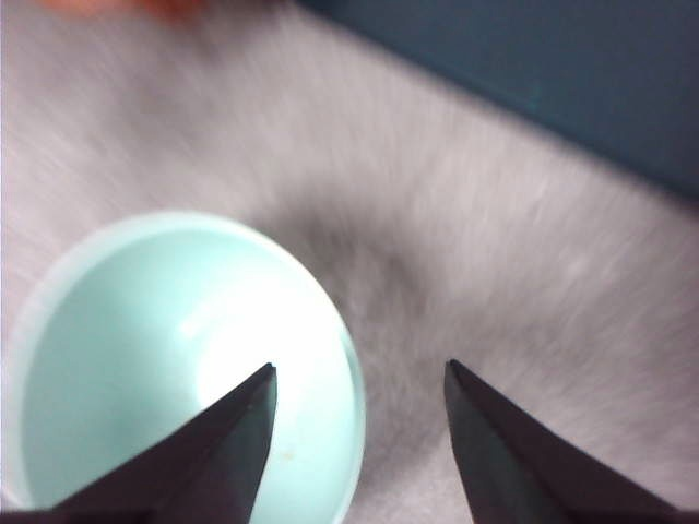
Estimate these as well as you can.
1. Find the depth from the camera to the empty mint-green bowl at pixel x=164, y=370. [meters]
0.208 metres
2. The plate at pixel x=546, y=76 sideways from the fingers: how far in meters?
Right: 0.071 metres
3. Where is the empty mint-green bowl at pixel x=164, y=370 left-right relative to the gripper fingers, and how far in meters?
Left: 0.082 metres
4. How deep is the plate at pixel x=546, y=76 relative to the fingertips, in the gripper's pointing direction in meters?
0.096 metres
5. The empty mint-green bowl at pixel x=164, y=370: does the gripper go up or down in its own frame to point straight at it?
Down
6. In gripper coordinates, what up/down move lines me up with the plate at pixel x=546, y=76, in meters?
Up: 0.069 metres
